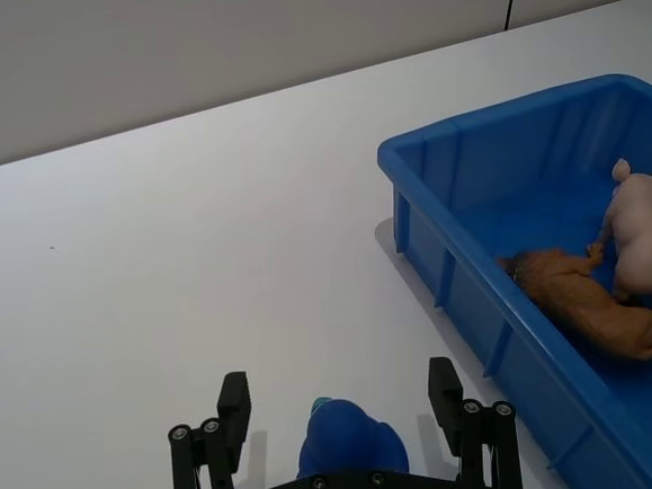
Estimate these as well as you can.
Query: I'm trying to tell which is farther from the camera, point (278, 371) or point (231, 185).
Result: point (231, 185)
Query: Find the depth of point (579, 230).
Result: 0.283 m
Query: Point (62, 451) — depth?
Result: 0.214 m
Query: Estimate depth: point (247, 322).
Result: 0.258 m
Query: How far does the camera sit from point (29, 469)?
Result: 0.209 m
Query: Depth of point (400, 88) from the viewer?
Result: 0.422 m
